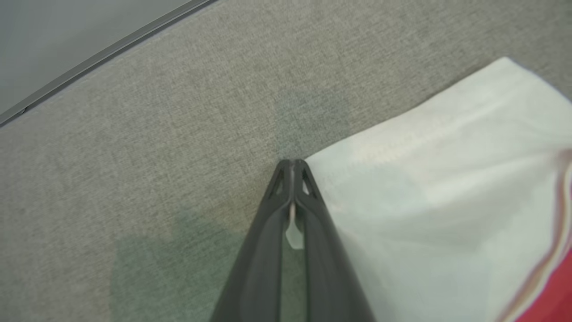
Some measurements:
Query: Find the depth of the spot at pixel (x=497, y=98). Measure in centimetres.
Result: I'd say 9.6 cm.
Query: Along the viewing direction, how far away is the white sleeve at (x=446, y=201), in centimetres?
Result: Roughly 9.1 cm.
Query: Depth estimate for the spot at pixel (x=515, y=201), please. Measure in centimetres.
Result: Looks like 8.9 cm.
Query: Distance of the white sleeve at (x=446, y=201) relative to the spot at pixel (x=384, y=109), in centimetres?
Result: That's roughly 4.7 cm.
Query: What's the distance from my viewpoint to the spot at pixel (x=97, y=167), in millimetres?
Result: 100 mm, roughly.
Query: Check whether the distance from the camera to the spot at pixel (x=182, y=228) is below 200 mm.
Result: Yes.
